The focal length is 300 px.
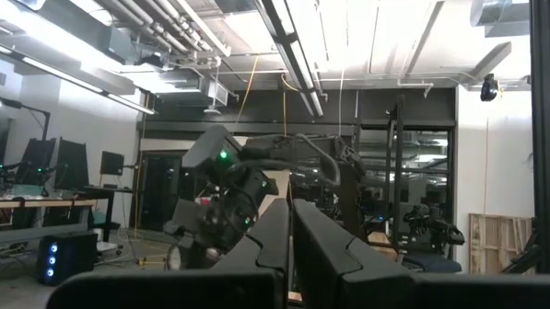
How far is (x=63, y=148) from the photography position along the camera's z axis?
3605mm

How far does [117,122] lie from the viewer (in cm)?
509.1

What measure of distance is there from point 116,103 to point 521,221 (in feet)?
21.66

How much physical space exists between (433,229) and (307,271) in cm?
225.0

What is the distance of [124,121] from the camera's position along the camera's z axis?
5.22 meters

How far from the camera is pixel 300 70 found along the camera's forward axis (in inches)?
124.95

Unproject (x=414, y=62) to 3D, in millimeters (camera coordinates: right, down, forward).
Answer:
(1951, -1287, 4226)

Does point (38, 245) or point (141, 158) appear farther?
point (141, 158)

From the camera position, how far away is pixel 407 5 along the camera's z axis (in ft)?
10.32

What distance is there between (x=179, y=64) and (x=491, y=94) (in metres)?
4.54

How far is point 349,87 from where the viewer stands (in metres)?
5.13

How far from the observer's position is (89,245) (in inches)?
137.58

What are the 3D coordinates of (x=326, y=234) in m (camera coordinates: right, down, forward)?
(0.013, 0.020, 0.075)

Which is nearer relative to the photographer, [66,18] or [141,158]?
[66,18]

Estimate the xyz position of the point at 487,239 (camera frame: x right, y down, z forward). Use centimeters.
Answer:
(315.1, 126.4, 440.8)

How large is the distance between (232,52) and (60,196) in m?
2.88

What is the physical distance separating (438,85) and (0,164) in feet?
20.48

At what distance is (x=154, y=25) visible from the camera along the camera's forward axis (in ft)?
11.83

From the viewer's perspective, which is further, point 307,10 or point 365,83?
point 365,83

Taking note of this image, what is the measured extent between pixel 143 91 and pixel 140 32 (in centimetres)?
174.4

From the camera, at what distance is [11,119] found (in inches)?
144.57
